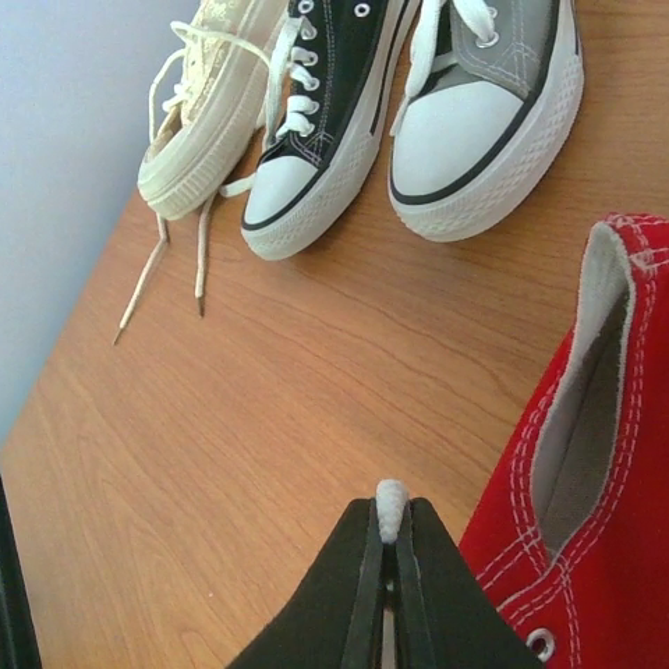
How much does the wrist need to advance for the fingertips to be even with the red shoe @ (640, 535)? 2.7 cm forward.
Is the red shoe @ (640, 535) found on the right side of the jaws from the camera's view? Yes.
